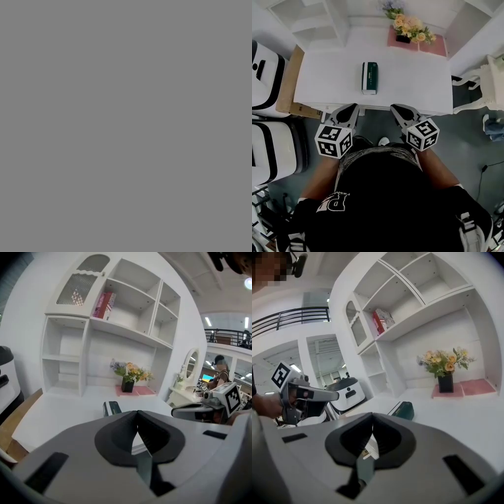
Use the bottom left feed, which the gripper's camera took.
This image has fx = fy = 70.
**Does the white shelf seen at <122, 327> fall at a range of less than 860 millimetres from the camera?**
Yes.

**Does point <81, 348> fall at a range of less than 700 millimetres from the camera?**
Yes.

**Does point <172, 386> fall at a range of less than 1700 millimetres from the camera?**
Yes.

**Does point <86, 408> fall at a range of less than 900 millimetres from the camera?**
Yes.

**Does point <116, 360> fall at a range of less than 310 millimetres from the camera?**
No.

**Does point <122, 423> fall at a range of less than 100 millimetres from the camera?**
Yes.

